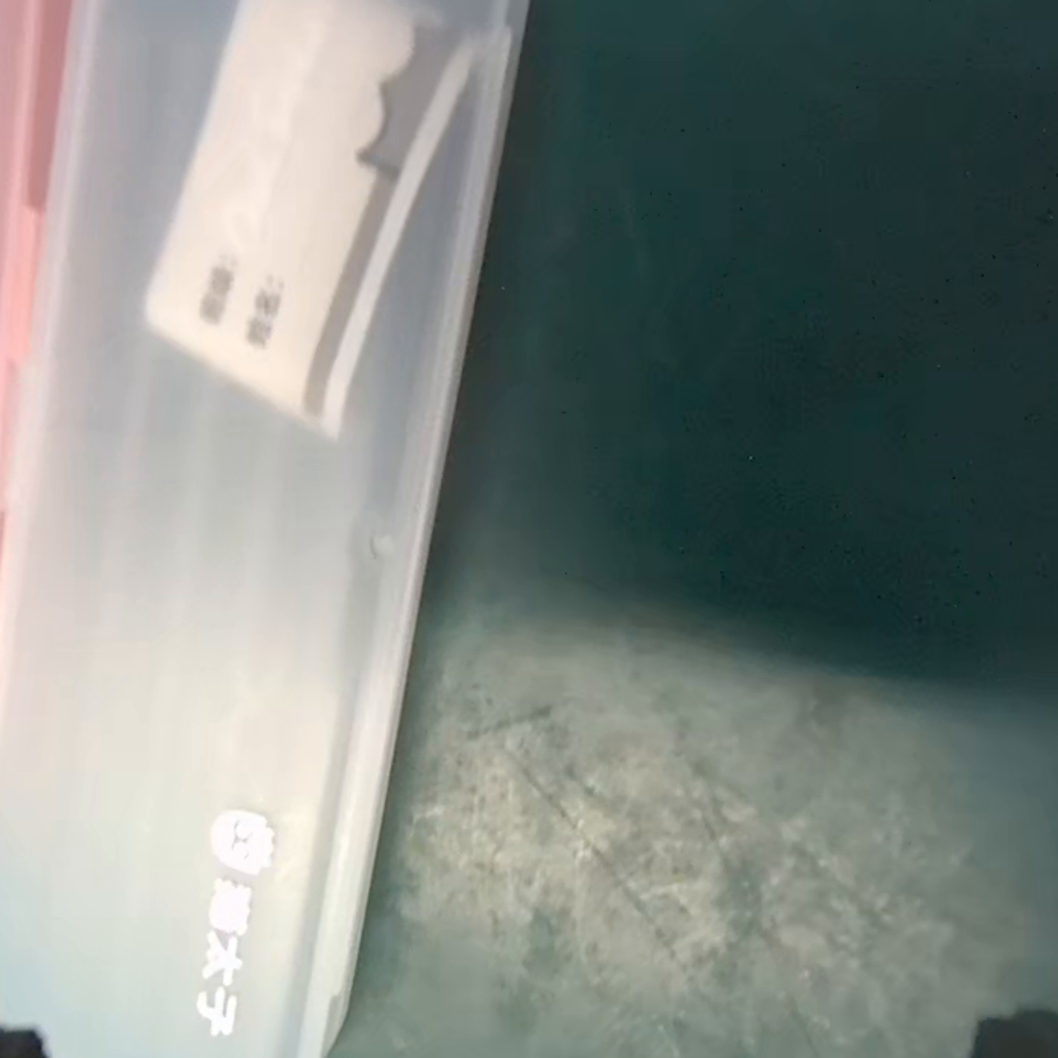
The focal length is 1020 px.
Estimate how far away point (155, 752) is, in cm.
19.2
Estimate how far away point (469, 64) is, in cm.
16.7
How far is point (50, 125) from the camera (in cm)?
18.1
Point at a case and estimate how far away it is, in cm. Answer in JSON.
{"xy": [302, 0], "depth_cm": 17.4}
